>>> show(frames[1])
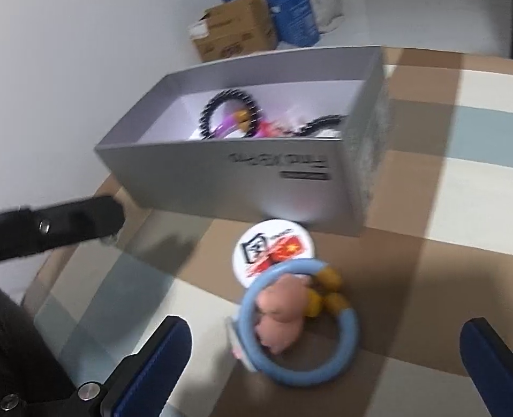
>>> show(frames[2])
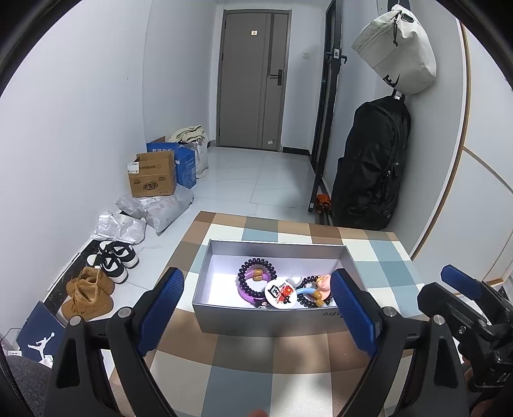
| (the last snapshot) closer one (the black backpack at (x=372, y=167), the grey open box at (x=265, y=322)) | The grey open box. |
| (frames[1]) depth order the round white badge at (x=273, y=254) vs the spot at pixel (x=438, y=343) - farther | The round white badge at (x=273, y=254). |
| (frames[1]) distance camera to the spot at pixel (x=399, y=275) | 13.9cm. |
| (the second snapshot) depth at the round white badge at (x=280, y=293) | 22.2cm. |
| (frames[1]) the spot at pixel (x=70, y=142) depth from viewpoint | 90.4cm. |
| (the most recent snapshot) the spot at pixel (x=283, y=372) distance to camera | 15.7cm. |
